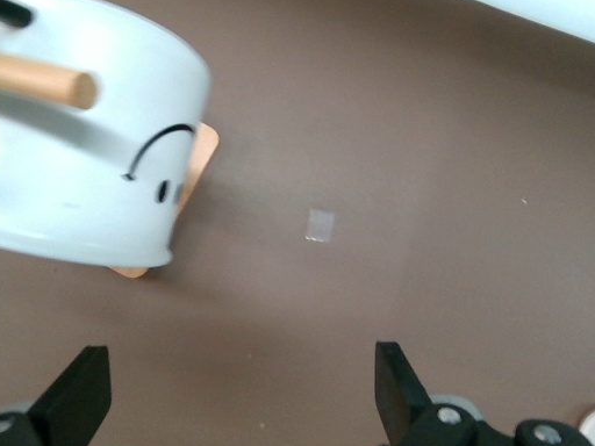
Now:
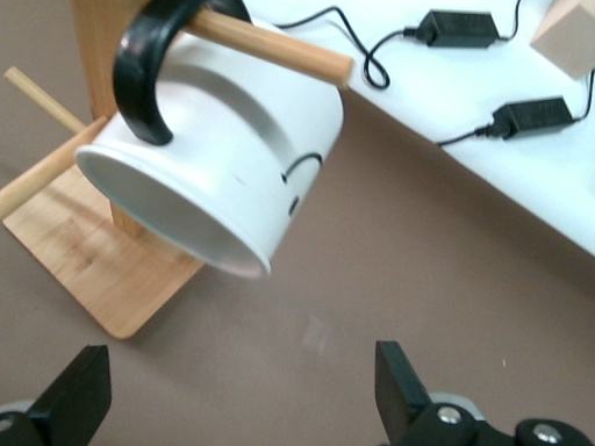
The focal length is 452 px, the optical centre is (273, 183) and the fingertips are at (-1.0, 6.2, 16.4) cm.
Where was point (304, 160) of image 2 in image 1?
[152, 144]
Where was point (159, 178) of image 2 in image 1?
out of view
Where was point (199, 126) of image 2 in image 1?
[2, 161]
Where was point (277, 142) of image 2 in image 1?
[102, 144]
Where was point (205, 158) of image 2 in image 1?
[18, 196]
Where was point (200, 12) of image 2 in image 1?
out of view
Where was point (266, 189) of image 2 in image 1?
[109, 199]
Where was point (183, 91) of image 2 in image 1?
out of view
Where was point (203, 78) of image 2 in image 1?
out of view
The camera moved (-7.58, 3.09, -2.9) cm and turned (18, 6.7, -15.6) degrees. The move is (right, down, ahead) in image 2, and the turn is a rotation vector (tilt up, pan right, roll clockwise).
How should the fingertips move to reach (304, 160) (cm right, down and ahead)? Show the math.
In image 1: (152, 144)
Lens distortion: small
Without the rotation = (152, 144) rotated by (-18, -6.7, 15.6) degrees = (88, 247)
Disparity in x = 88 − 304 = -216 px
Pixels from centre = 88 − 273 = -185 px
Depth = (focal length × move right − pixels from centre × move ahead) / disparity = (452 × (-7.58) − (-185) × (-2.9)) / (-216) = (-3426.16 − 536.5) / (-216) = -3962.66 / (-216) = 18.3 cm
Right of the camera = (x − centre x) × depth / focal length = (304 − 273) × 18.3 / 452 = 1.3 cm
Down from the camera = (y − centre y) × depth / focal length = (160 − 183) × 18.3 / 452 = -0.9 cm
From the fingertips = (right, down, depth) − fingertips = (1.3, -0.9, 18.3) − (-1.0, 6.2, 16.4) = (2.3, -7.1, 1.9) cm
Would the fingertips close on that exact spot? no
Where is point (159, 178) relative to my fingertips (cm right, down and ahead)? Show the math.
In image 1: out of view, so can't triangulate
Depth by eye ≈ 14.7 cm
Right of the camera = (x − centre x) × depth / focal length = (159 − 273) × 14.7 / 452 = -3.7 cm
Down from the camera = (y − centre y) × depth / focal length = (178 − 183) × 14.7 / 452 = -0.2 cm
From the fingertips = (right, down, depth) − fingertips = (-3.7, -0.2, 14.7) − (-1.0, 6.2, 16.4) = (-2.7, -6.4, -1.7) cm
Would the fingertips close on that exact spot? no
